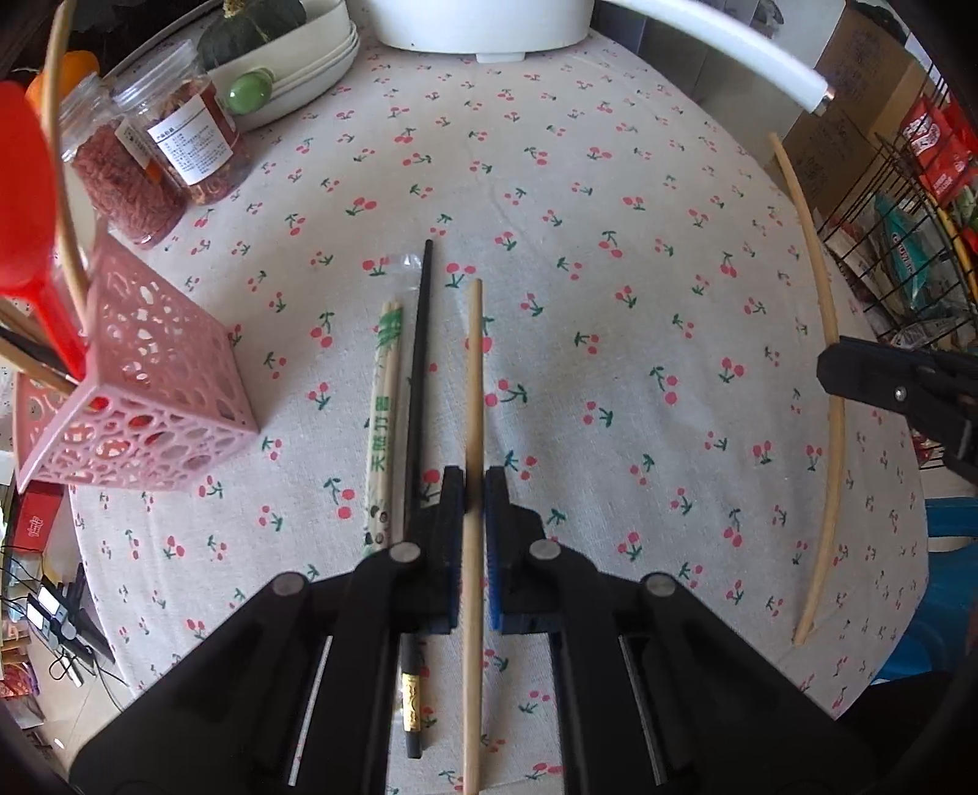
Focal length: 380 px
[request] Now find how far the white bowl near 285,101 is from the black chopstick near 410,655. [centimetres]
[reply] 34.7 cm
